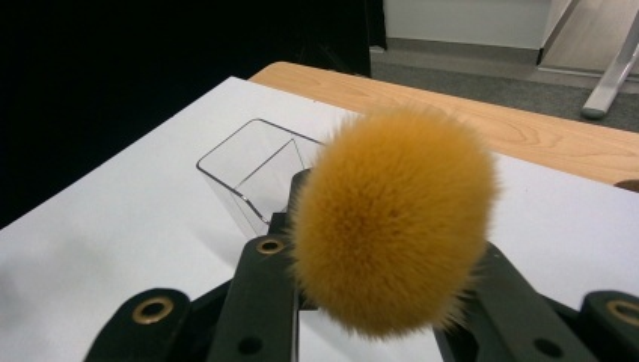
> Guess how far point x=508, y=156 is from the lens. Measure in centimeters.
33.1
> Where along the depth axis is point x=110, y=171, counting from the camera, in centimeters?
43.8
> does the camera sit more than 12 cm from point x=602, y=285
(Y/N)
Y.
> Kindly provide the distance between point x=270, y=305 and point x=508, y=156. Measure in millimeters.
342
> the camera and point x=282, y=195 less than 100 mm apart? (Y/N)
N.
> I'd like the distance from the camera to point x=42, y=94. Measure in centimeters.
63.9
